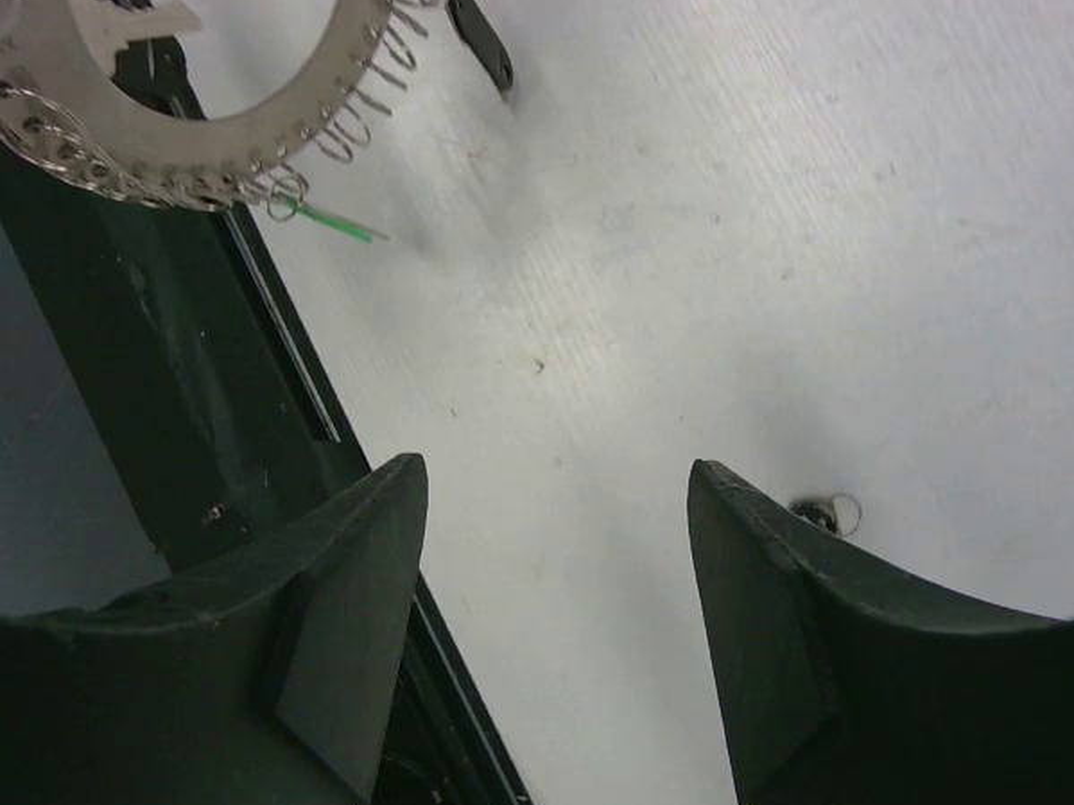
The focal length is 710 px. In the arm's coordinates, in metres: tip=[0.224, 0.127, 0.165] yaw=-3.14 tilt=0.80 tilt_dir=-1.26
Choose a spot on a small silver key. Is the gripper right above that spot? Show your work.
Small silver key: pixel (110, 27)
Spot straight below the gripper: (675, 387)
Error right in the image ≈ -0.144 m
Error up in the image ≈ 0.114 m
Image right, in the arm's axes = (cos(yaw), sin(yaw)) = (cos(-3.14), sin(-3.14)) = (-1.000, -0.002)
Image up, in the arm's axes = (-sin(yaw), cos(yaw)) = (0.002, -1.000)
Move = error right × image right + error up × image up = -0.144 × (-1.000, -0.002) + 0.114 × (0.002, -1.000) = (0.144, -0.114) m
Goal = tip + move = (0.224, 0.127) + (0.144, -0.114) = (0.368, 0.013) m
Length of the move = √(0.144² + (-0.114)²) = 0.184 m
Lined up (within 0.02 m)? 0.184 ≥ 0.02, so no
